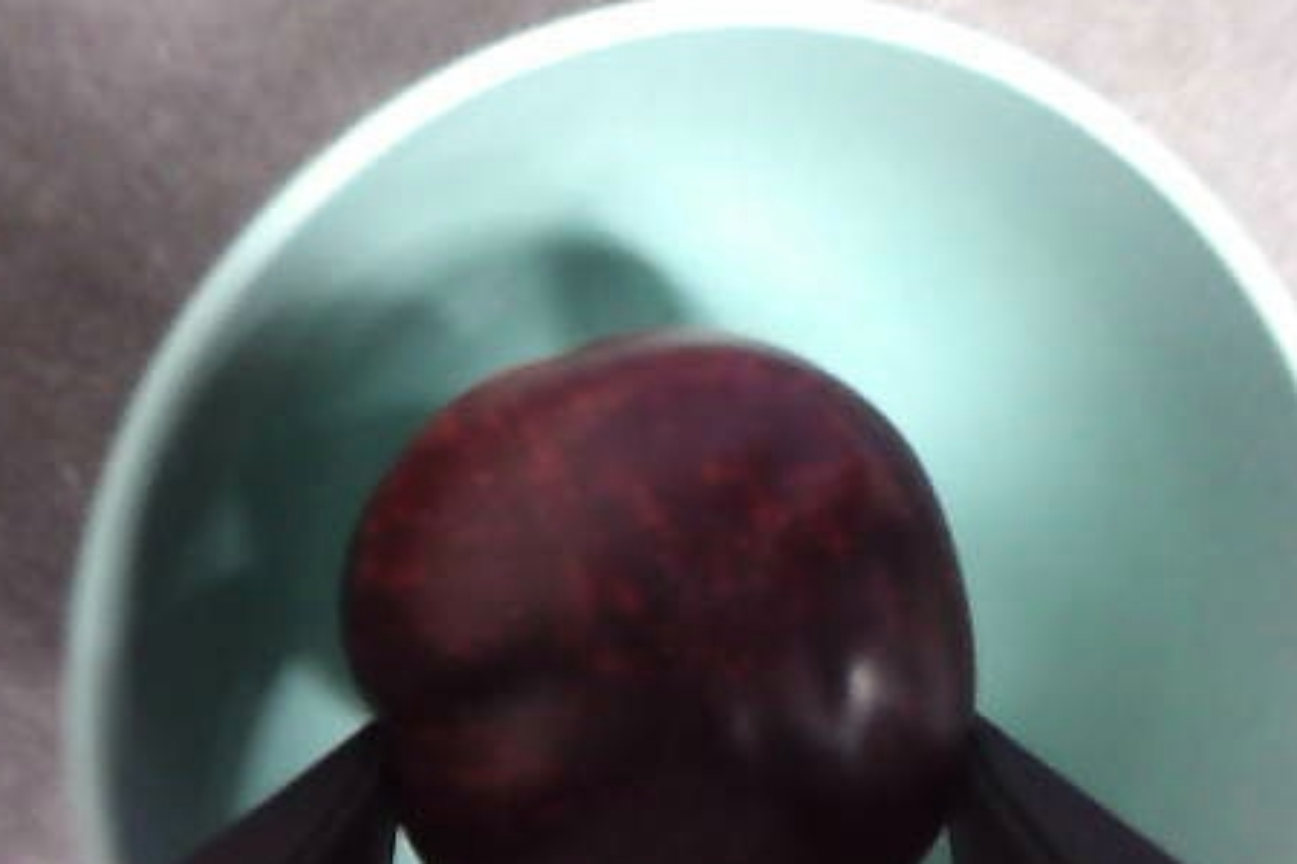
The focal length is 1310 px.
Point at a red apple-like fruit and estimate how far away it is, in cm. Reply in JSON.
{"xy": [660, 625], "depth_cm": 10.6}
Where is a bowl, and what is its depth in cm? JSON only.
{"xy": [859, 186], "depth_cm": 15.0}
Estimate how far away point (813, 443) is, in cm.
11.6
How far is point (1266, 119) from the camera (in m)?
0.194
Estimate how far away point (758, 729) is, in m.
0.106
